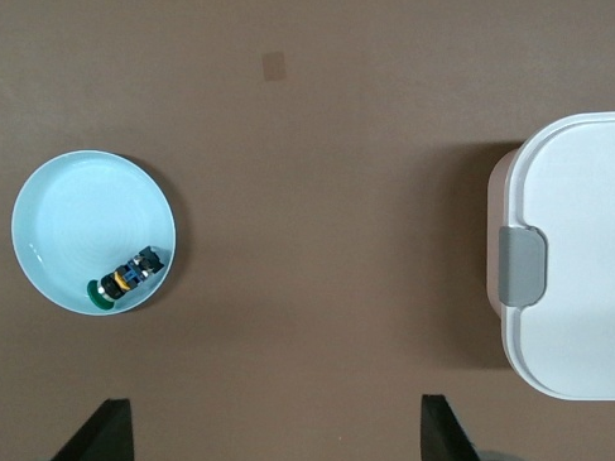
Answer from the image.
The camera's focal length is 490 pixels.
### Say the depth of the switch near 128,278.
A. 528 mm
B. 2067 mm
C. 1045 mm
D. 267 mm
A

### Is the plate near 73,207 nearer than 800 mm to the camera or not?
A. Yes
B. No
A

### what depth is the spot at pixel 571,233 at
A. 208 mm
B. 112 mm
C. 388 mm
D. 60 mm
C

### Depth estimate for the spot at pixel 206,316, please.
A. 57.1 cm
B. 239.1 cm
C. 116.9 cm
A

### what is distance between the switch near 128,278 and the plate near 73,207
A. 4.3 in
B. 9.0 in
A

